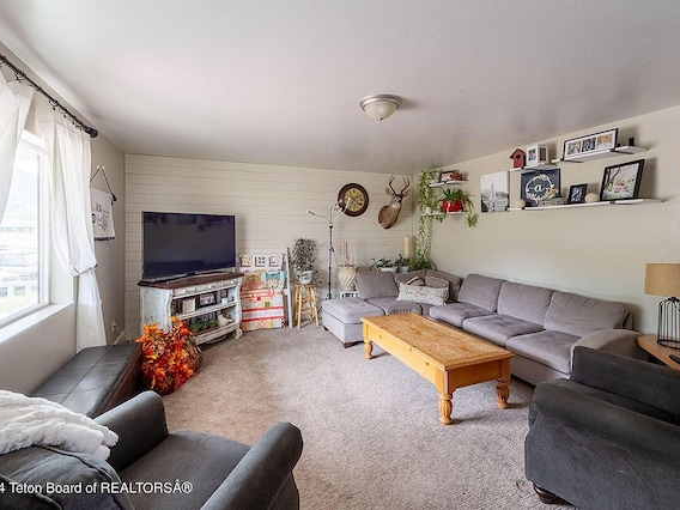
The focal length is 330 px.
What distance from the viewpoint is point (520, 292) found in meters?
3.63

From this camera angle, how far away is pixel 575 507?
62.8 inches

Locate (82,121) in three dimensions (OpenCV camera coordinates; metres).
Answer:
(-2.15, -1.11, 2.81)

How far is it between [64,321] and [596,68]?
396 centimetres

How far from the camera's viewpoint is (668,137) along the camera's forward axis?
2.62 metres

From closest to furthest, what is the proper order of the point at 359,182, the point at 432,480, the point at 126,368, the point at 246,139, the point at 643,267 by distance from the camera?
1. the point at 432,480
2. the point at 126,368
3. the point at 643,267
4. the point at 246,139
5. the point at 359,182

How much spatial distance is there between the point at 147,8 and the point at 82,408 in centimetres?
197

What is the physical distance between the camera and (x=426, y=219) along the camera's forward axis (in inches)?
216

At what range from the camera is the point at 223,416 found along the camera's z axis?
8.10 ft

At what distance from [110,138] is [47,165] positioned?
4.07 feet

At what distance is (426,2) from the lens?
4.70ft

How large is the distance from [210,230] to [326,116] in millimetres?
2219

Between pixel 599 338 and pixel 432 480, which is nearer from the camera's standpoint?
pixel 432 480

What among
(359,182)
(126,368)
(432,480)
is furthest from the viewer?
(359,182)

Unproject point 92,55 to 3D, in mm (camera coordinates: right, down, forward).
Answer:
(-1388, -1120, 1890)

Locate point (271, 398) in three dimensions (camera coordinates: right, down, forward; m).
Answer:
(-0.56, 1.18, 2.74)

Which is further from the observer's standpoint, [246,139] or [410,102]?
[246,139]

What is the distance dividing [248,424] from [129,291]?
9.26ft

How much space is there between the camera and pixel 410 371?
126 inches

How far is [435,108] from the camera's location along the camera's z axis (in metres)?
2.64

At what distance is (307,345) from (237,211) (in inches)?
82.4

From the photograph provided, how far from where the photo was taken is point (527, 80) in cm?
216

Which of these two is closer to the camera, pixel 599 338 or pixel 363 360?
pixel 599 338
